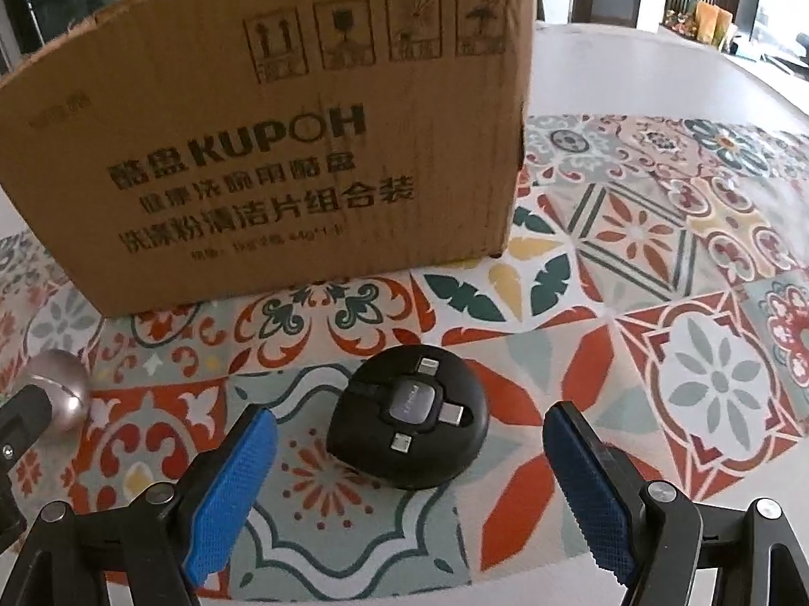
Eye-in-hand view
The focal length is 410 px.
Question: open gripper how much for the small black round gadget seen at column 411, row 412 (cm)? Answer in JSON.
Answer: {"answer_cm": 5.1}

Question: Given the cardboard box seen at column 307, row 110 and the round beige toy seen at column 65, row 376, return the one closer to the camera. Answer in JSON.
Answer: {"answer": "cardboard box"}

